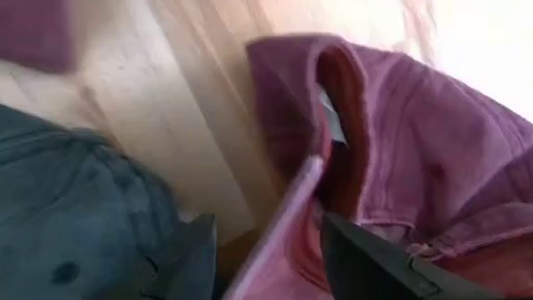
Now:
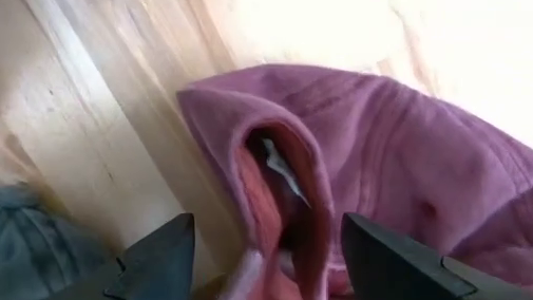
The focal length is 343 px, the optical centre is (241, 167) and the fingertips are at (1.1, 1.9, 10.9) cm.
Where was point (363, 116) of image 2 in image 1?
[383, 88]
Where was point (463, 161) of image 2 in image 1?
[467, 126]
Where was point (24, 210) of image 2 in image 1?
[101, 146]
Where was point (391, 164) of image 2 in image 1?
[404, 131]
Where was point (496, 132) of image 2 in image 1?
[495, 103]
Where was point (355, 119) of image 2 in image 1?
[377, 88]
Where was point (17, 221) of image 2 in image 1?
[95, 153]
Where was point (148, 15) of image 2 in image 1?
out of view
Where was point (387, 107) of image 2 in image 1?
[403, 80]
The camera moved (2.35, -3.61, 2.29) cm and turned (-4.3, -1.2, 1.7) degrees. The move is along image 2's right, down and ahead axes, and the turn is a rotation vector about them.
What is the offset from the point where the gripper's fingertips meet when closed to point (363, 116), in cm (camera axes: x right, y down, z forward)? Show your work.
In image 1: (383, 88)
Lens distortion: small
With the camera's turn undone = (383, 88) rotated by (4.3, 1.2, -1.7) degrees = (392, 55)
Parallax in y = 55 − 116 = -61 px
Pixels from centre = 55 − 167 = -112 px
Depth = (focal length × move down − pixels from centre × move ahead) ÷ parallax = (343 × (-3.61) − (-112) × 2.29) ÷ (-61) = (-1238.23 − (-256.48)) ÷ (-61) = -981.75 ÷ (-61) = 16.1 cm
Right of the camera = (x − centre x) × depth ÷ focal length = (363 − 241) × 16.1 ÷ 343 = 5.7 cm
Down from the camera = (y − centre y) × depth ÷ focal length = (116 − 167) × 16.1 ÷ 343 = -2.4 cm
Offset = (right, down, depth) − fingertips = (5.7, -2.4, 16.1) − (1.1, 1.9, 10.9) = (4.6, -4.3, 5.2) cm
Between the fingers? no
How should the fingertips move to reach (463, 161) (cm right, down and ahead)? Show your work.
In image 1: (467, 126)
Lens distortion: small
With the camera's turn undone = (467, 126) rotated by (4.3, 1.2, -1.7) degrees = (479, 92)
Parallax in y = 92 − 161 = -69 px
Pixels from centre = 92 − 167 = -75 px
Depth = (focal length × move down − pixels from centre × move ahead) ÷ parallax = (343 × (-3.61) − (-75) × 2.29) ÷ (-69) = (-1238.23 − (-171.75)) ÷ (-69) = -1066.48 ÷ (-69) = 15.5 cm
Right of the camera ≈ 10.2 cm
Down from the camera ≈ -0.3 cm
Offset = (right, down, depth) − fingertips = (10.2, -0.3, 15.5) − (1.1, 1.9, 10.9) = (9.1, -2.2, 4.6) cm
Between the fingers? no
